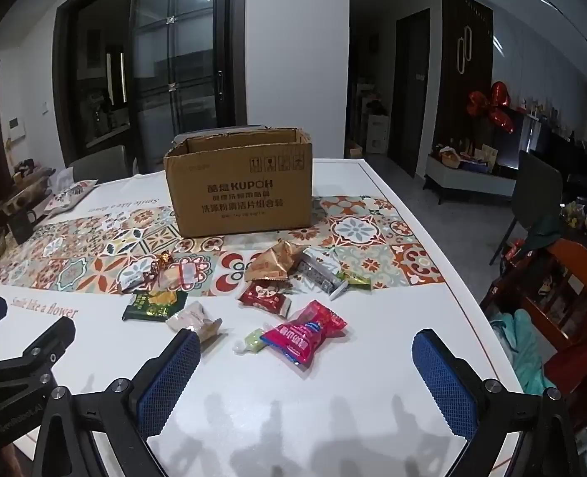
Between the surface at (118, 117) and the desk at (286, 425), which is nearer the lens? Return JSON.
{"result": "desk at (286, 425)"}
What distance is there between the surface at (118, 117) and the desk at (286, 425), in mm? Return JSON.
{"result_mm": 3943}
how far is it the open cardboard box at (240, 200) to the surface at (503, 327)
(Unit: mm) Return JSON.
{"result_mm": 566}
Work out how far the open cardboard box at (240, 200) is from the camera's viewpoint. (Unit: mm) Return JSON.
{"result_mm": 409}
